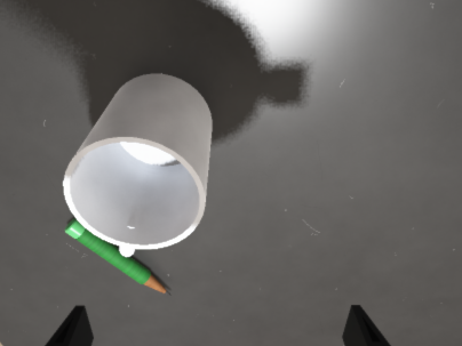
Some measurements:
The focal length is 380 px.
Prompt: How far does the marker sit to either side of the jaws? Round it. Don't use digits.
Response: Ten centimetres left

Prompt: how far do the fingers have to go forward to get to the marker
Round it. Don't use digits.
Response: Seventeen centimetres

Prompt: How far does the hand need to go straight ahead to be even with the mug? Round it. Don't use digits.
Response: Sixteen centimetres

